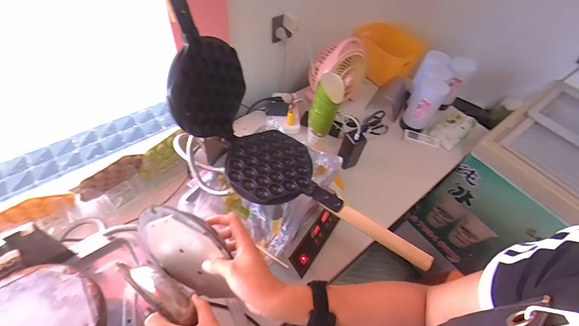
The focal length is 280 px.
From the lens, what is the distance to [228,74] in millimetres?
575

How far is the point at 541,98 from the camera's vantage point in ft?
3.200

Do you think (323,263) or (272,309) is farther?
(323,263)

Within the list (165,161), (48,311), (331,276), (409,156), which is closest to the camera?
(48,311)

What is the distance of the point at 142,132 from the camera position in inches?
88.82

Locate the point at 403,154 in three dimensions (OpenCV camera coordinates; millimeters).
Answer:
(413, -31, 1009)

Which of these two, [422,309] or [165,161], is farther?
[165,161]

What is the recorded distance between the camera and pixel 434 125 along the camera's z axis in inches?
38.37

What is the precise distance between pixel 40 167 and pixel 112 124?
54.1 cm

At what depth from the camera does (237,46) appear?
3.402ft

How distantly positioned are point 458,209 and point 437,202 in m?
0.077

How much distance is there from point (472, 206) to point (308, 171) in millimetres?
729

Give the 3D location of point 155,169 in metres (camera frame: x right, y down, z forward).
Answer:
(-0.358, 0.016, 0.749)

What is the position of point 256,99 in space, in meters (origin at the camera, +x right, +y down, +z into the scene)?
(-0.141, -0.270, 1.186)

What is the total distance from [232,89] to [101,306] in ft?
1.452

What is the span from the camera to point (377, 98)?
109.9 cm

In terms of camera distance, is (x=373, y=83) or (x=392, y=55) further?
(x=373, y=83)

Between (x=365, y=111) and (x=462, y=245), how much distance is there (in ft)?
2.172

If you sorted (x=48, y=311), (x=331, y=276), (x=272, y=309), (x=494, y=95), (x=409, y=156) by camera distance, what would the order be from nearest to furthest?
(x=272, y=309)
(x=48, y=311)
(x=331, y=276)
(x=409, y=156)
(x=494, y=95)

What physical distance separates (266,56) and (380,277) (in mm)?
1232

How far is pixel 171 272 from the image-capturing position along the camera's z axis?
0.489m

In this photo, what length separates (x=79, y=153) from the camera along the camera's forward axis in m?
2.022

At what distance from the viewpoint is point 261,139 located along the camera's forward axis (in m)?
0.655
